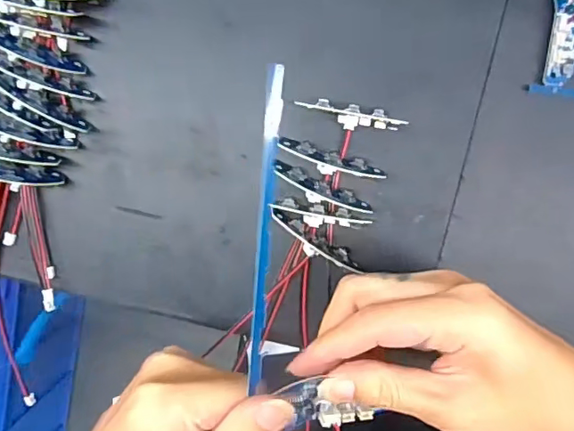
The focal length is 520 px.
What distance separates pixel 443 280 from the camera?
0.234 meters

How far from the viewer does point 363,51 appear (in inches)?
11.98

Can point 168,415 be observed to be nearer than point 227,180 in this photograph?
Yes

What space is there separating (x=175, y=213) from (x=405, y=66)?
6.46 inches

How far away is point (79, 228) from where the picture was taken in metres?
0.326

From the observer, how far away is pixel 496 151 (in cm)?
30.5

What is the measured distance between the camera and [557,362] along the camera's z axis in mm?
219

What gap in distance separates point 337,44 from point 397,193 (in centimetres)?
9.4

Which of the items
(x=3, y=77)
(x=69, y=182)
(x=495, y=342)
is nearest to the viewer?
(x=495, y=342)

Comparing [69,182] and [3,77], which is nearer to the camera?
[3,77]

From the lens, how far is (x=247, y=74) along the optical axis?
309mm

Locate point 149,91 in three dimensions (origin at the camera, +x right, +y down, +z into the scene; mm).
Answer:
(-83, -75, 316)

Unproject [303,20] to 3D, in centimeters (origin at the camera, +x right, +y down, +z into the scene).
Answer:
(1.0, -11.3, 30.4)

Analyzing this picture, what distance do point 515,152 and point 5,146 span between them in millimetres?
295

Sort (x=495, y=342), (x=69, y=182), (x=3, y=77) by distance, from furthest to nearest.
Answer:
(x=69, y=182), (x=3, y=77), (x=495, y=342)

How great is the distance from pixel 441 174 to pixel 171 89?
169mm

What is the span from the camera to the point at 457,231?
0.312m

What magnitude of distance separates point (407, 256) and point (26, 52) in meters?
0.246

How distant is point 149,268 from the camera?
328 millimetres

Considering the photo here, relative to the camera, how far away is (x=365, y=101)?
12.02 inches

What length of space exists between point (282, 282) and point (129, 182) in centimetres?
11.2

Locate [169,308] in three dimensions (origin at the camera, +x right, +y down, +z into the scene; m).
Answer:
(-0.074, 0.059, 0.330)
